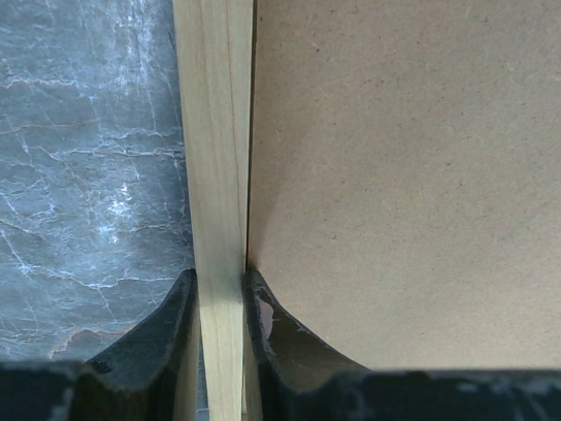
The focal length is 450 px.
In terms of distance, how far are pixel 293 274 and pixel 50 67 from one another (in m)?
0.098

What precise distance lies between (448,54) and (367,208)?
47 millimetres

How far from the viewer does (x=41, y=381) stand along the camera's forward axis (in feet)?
0.100

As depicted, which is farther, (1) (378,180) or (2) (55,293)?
(2) (55,293)

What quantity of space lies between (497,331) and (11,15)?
19.4 centimetres

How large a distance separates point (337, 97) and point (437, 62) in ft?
0.076

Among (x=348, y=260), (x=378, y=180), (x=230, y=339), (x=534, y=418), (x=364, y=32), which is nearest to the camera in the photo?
(x=534, y=418)

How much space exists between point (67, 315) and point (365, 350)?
0.125 meters

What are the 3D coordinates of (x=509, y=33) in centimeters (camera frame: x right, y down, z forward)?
(4.9, -3.8, 10.4)

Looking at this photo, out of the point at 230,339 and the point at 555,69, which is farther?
the point at 230,339

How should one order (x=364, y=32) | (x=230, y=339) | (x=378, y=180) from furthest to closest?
(x=230, y=339) → (x=378, y=180) → (x=364, y=32)

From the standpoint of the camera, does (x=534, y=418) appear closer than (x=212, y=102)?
Yes

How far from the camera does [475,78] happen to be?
11.1 cm

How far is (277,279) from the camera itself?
0.512 feet

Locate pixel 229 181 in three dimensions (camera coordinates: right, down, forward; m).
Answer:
(-0.014, -0.008, 0.122)

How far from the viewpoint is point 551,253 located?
0.505 ft

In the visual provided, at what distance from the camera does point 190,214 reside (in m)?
0.140

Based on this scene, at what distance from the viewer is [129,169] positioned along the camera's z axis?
0.415 ft

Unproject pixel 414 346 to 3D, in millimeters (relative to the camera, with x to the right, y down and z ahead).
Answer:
(54, 56, 188)

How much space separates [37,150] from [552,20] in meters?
0.129

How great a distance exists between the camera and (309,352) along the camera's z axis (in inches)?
3.20

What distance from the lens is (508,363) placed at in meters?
0.201

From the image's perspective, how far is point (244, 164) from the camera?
0.119 m
